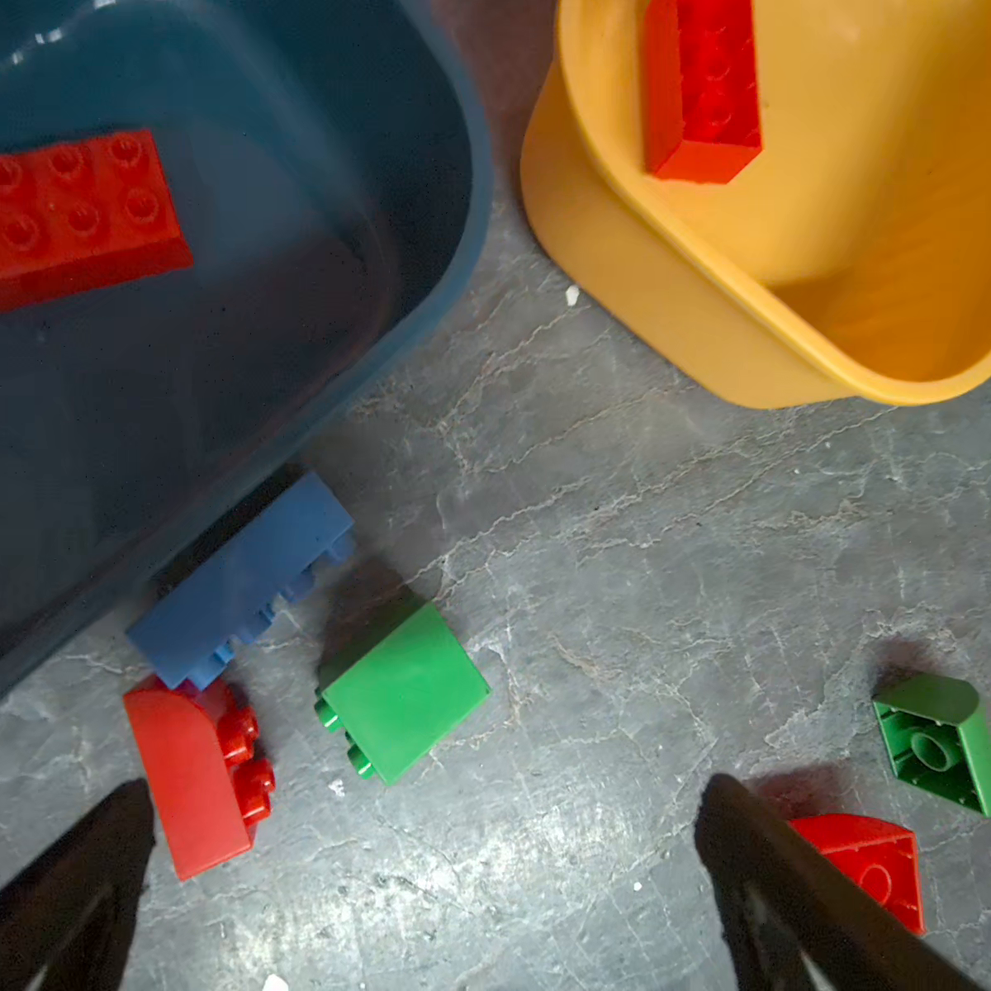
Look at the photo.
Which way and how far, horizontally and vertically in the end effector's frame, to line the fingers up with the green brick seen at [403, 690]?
Left by 0.005 m, then down by 0.030 m
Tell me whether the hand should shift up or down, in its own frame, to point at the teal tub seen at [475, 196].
Up
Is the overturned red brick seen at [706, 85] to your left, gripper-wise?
No
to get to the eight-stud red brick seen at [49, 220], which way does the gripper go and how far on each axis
Left by 0.104 m, then up by 0.081 m, then forward by 0.113 m
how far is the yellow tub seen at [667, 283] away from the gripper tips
0.150 m
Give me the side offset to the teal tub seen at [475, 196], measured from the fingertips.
Right by 0.014 m
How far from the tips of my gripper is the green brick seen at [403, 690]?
0.064 m
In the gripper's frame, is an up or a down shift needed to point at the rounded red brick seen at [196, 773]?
Down
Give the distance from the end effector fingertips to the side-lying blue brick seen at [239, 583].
0.081 m
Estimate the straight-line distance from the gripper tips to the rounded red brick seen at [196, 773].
0.082 m
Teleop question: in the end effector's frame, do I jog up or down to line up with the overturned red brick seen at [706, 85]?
Up
